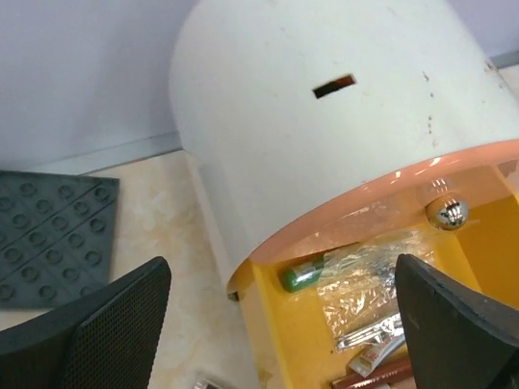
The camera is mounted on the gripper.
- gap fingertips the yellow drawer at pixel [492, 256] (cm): 25
